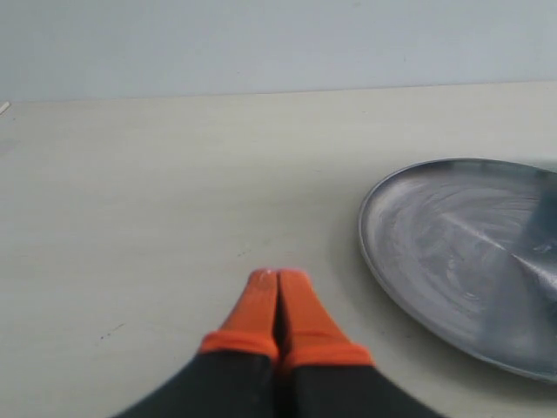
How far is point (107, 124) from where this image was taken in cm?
58.6

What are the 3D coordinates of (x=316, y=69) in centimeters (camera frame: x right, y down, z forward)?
(6.0, -18.1, 64.6)

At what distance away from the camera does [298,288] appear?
10.4 cm

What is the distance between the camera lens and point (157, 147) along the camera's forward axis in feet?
1.751

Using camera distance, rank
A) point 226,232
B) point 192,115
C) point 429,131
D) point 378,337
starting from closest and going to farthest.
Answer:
point 378,337
point 226,232
point 429,131
point 192,115

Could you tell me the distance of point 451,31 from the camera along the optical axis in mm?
626

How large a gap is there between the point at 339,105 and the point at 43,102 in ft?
1.460

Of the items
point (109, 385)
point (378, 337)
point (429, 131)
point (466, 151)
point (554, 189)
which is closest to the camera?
point (109, 385)

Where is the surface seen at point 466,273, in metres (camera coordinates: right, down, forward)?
(0.154, 0.069, 0.351)

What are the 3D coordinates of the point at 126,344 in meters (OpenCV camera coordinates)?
(-0.106, 0.109, 0.304)

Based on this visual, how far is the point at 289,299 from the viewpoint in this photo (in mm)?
98

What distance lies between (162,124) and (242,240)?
0.878ft

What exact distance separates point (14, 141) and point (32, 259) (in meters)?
0.247

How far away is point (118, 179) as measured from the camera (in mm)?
475

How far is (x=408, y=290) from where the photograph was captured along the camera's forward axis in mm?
335

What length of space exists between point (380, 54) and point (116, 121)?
1.291 feet

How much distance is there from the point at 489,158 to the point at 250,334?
1.600 feet

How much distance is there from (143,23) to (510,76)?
554mm

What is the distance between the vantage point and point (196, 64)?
631 millimetres

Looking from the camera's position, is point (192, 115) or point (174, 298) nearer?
point (174, 298)

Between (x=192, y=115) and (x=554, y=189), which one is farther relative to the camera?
(x=192, y=115)

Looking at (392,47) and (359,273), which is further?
(392,47)

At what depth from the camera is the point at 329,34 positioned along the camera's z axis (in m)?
0.616
